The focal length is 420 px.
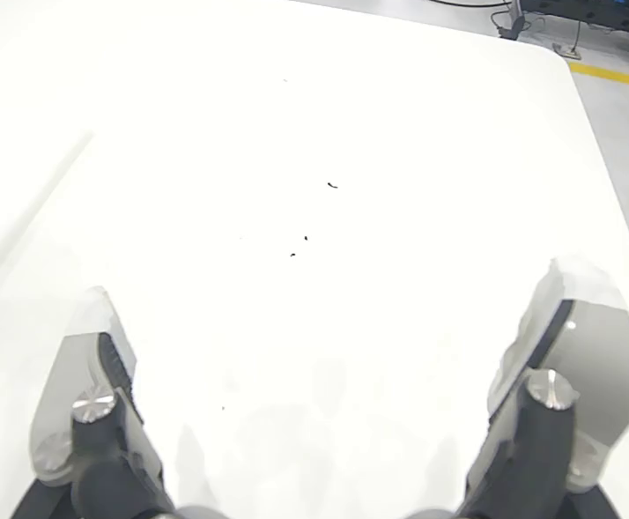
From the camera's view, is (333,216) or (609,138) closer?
(333,216)

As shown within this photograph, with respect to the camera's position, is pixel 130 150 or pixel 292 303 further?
pixel 130 150

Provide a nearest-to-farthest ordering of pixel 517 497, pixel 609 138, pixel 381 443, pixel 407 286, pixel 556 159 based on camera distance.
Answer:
pixel 517 497
pixel 381 443
pixel 407 286
pixel 556 159
pixel 609 138

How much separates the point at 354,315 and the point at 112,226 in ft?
0.51

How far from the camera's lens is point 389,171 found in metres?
0.31

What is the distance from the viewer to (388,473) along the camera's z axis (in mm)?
193

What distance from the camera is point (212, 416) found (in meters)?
0.20

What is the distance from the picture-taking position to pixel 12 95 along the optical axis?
1.022 feet

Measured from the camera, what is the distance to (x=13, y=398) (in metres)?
0.19

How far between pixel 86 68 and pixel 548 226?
0.38 meters

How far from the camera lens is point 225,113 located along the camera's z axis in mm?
326

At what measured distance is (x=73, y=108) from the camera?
1.018 ft

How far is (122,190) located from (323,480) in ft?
0.69

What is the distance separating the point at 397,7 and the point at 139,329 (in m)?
2.48

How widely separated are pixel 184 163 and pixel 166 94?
8.2 centimetres

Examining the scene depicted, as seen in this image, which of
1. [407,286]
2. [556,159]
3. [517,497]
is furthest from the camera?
[556,159]

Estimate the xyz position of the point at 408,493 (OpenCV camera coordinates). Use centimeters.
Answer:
(4.3, 10.5, 19.0)

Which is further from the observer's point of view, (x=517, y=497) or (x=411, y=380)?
(x=411, y=380)

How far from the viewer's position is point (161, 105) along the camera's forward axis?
323 mm

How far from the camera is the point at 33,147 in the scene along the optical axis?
0.925 ft

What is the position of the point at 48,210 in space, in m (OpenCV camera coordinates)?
(-0.165, -0.032, 0.253)

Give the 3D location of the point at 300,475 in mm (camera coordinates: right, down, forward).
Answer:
(-6, 96, 189)

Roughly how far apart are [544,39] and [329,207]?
2.29 m
